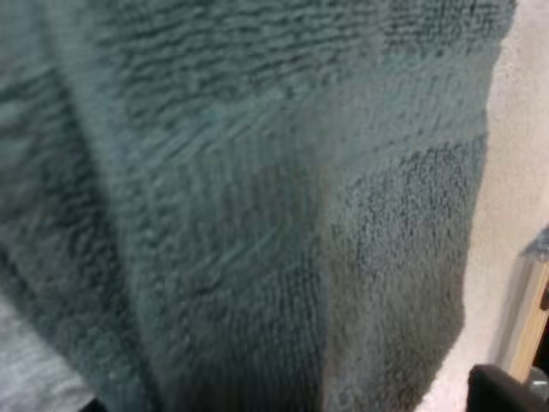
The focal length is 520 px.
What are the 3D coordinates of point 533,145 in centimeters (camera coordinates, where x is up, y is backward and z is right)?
(3.6, -27.2, 12.8)

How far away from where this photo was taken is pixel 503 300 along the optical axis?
0.348 m

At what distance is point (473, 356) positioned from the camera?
33.3cm

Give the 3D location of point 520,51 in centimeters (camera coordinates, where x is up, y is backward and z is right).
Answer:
(6.5, -20.7, 9.3)

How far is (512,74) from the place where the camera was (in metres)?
0.211

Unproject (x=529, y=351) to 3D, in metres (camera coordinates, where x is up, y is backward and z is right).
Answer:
(-0.105, -0.407, 0.189)

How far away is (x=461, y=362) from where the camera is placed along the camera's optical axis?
0.308m

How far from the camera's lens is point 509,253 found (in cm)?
31.4

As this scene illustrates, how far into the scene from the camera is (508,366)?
1.295ft

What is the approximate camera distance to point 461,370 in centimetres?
31.5

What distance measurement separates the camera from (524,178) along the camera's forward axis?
0.281 meters

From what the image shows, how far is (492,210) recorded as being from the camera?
0.838ft

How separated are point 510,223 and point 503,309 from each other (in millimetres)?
93
